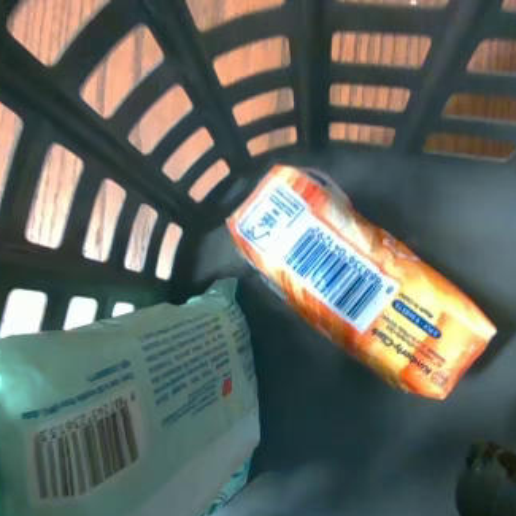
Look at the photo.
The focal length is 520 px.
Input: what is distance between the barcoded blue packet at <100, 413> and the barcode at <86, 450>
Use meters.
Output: 0.008 m
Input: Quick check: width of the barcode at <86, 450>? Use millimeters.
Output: 14 mm
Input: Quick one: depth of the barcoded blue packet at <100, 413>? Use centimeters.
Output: 10.5 cm
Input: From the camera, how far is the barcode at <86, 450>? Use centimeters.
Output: 10.0 cm
